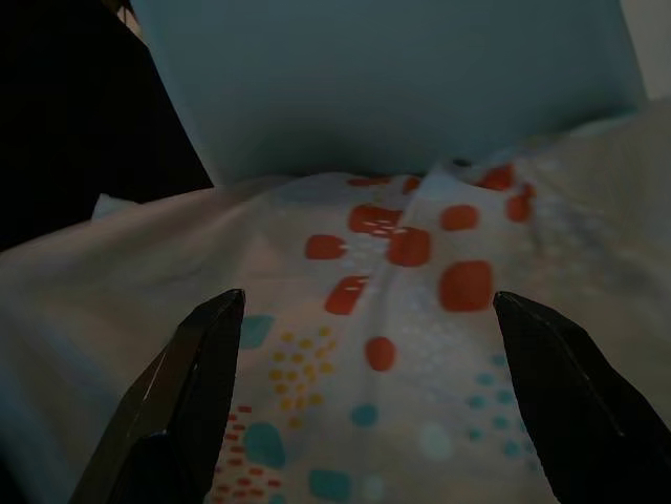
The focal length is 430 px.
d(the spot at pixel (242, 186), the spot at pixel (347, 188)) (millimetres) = 98
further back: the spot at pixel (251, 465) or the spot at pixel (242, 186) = spot at pixel (242, 186)
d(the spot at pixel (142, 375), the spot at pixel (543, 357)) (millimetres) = 80
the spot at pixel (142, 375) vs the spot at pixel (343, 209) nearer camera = spot at pixel (142, 375)
